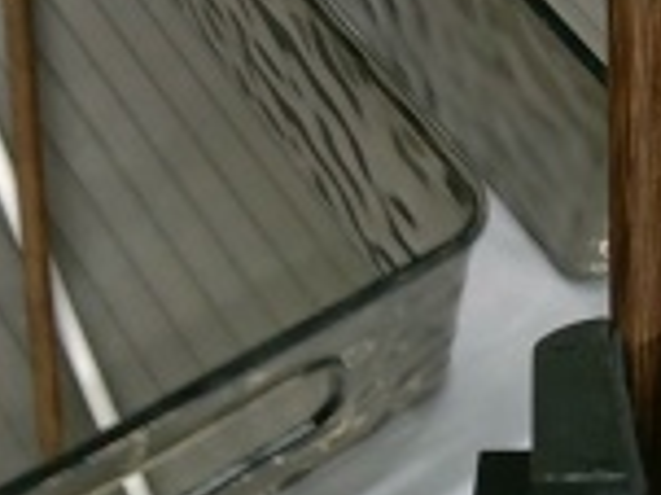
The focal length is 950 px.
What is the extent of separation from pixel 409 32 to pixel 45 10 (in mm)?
104

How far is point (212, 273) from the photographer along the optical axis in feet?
0.820

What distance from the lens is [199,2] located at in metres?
0.267

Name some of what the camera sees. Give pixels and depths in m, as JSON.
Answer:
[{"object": "chopstick", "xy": [641, 72], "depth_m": 0.092}]

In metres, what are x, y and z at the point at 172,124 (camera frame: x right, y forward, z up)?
(-0.039, 0.272, 0.032)

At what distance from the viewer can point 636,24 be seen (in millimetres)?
92

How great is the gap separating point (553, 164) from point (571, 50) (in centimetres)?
3.7

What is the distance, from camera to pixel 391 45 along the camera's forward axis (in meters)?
0.266

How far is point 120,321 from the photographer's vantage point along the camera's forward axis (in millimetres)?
245

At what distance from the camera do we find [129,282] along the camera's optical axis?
25.0cm

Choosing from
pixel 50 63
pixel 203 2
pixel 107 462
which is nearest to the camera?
pixel 107 462

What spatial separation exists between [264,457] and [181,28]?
140 millimetres

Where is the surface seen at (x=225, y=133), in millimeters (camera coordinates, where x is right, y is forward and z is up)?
(-26, 269, 30)

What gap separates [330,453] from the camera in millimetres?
214

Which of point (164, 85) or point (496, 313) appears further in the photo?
point (164, 85)

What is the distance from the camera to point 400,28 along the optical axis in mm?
257

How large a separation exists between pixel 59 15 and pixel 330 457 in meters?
0.150

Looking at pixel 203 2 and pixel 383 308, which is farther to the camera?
pixel 203 2
